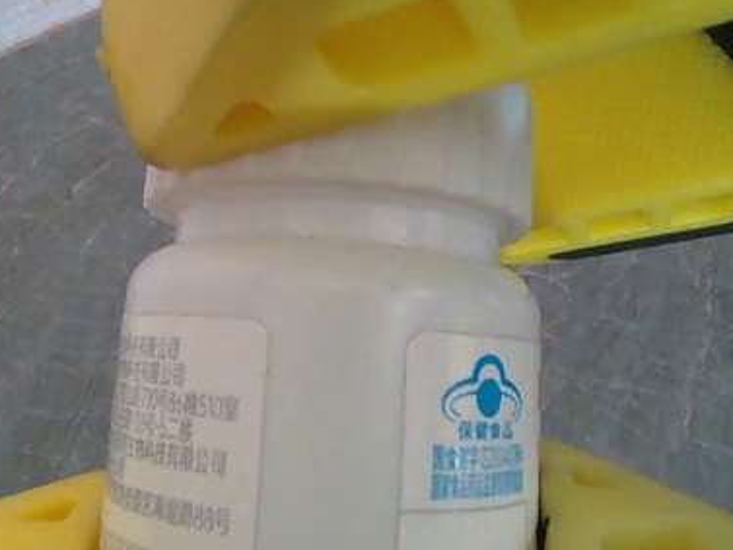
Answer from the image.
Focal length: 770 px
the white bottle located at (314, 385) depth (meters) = 0.063
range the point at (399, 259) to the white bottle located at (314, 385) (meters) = 0.013
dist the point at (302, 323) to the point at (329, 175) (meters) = 0.013
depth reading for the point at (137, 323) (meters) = 0.073
